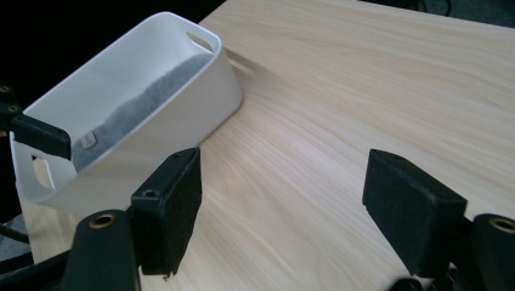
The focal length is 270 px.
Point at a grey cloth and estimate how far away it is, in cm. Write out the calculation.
Pixel: (133, 112)
Endpoints: (73, 161), (204, 53)
Apparent size = √((204 - 73)² + (161 - 53)²) = 170 px
Real size ≈ 21.5 cm
Distance = focal length × real size / apparent size = 270 × 21.5 / 170 = 34.1 cm
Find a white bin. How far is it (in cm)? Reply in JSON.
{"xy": [75, 107], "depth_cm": 40.4}
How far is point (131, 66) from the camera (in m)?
0.427
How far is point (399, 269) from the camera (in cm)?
21.8
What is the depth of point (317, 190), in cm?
27.7
